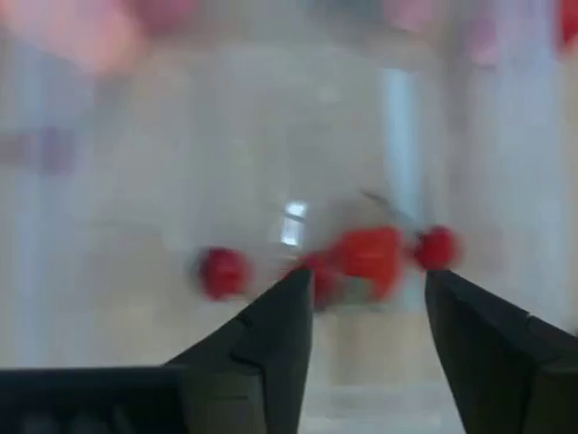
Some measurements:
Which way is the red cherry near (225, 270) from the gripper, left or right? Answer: left
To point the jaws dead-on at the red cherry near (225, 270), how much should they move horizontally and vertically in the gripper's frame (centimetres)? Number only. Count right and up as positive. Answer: [-6.6, -3.3]
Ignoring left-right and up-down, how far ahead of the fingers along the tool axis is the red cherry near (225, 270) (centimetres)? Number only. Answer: 7.0
